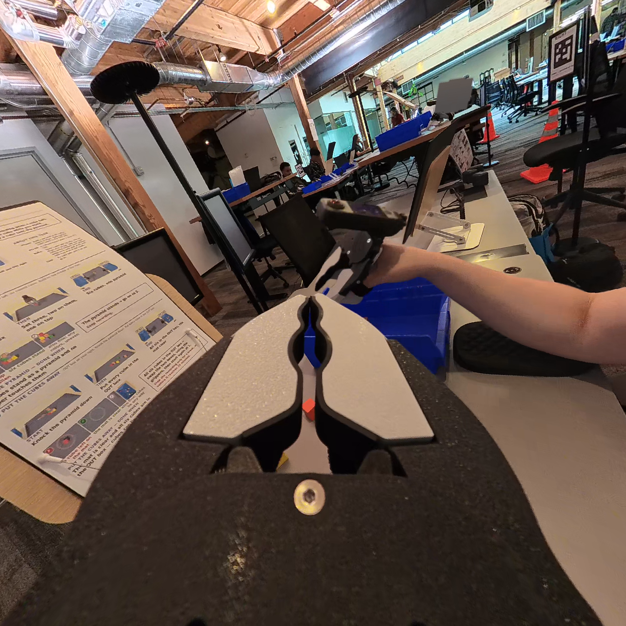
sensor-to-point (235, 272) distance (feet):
7.2
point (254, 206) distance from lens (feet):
8.3
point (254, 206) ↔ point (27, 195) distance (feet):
8.9
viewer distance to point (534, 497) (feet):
1.0
